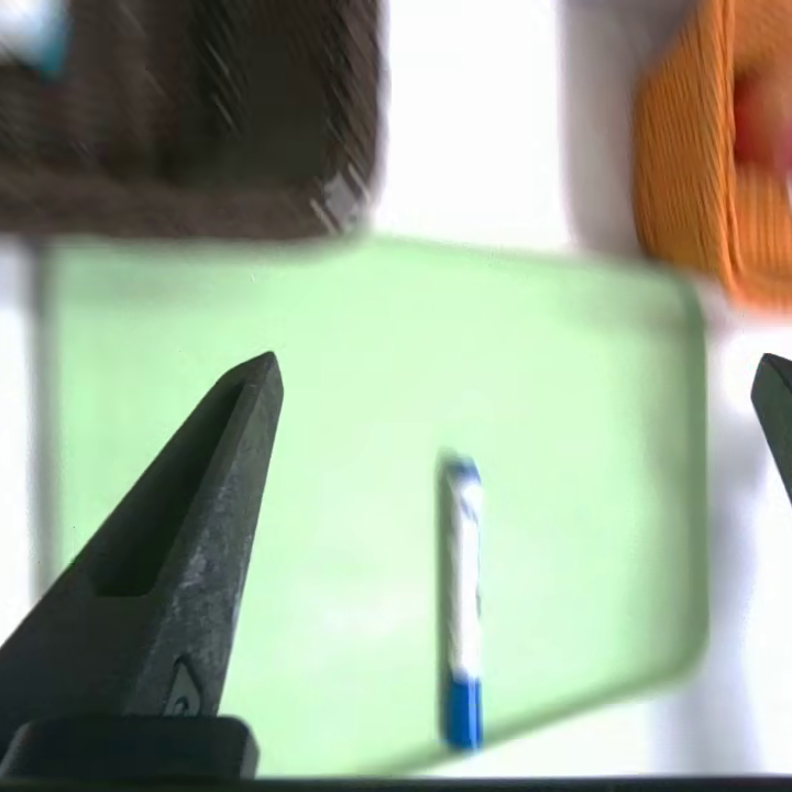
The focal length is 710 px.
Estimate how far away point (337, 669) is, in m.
0.337
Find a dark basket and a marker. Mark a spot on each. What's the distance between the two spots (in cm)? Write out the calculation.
Dark basket: at (200, 130), depth ≈ 29.3 cm
Marker: at (464, 482), depth ≈ 36.0 cm
Difference in the image plane ≈ 19.0 cm
Depth difference = 36.0 - 29.3 = 6.7 cm
Straight-line distance = √(difference in the image plane² + depth difference²) = √(19.0² + 6.7²) = 20.1 cm
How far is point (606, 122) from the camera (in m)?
0.441
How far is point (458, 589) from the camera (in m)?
0.359
